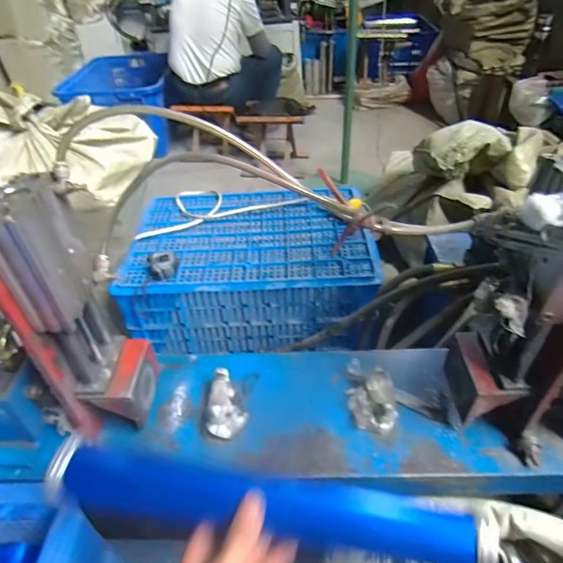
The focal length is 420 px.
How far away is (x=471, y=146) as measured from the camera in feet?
3.423

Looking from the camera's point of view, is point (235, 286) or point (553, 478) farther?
point (235, 286)

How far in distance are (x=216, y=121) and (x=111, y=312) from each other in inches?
54.95

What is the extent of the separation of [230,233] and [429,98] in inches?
78.28

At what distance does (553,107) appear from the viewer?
1561mm

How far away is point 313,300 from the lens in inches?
39.28

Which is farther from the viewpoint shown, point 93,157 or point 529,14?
point 529,14

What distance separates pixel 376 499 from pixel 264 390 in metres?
0.201

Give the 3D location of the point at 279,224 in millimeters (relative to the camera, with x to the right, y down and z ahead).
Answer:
(-5, -152, 1123)

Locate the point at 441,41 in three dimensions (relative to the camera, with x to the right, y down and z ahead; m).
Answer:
(0.924, -1.390, 2.448)

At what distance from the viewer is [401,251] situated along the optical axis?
4.160ft

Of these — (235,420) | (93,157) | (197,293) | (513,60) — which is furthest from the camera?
(513,60)

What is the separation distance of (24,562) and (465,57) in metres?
2.615

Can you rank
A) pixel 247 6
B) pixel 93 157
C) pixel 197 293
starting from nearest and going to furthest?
pixel 93 157 → pixel 197 293 → pixel 247 6

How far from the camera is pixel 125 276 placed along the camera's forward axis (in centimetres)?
101.2

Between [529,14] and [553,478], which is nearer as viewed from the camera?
[553,478]

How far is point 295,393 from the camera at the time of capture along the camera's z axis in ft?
1.986

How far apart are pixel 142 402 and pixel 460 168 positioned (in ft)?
3.136

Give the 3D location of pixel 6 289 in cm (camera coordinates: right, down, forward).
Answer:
(-24.8, 0.7, 38.3)

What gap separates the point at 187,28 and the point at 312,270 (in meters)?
1.504

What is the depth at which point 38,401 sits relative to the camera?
532mm

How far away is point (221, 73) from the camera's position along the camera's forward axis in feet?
6.491

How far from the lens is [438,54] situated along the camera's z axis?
2456 mm
